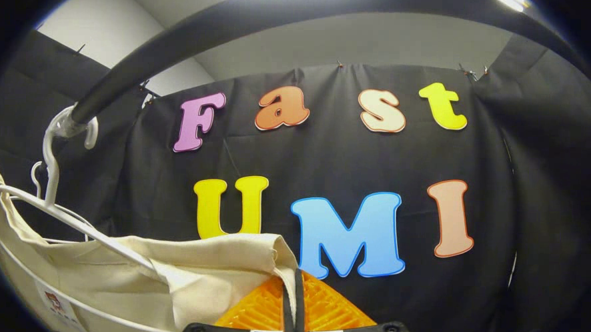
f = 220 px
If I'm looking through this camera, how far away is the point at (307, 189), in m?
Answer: around 0.696 meters
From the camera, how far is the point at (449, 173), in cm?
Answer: around 60.7 centimeters
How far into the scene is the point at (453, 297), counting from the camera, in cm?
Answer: around 44.8 centimeters
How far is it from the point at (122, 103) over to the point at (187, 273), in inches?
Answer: around 52.4 inches
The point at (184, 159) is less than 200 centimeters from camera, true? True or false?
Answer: true
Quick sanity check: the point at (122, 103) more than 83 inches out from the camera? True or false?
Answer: false
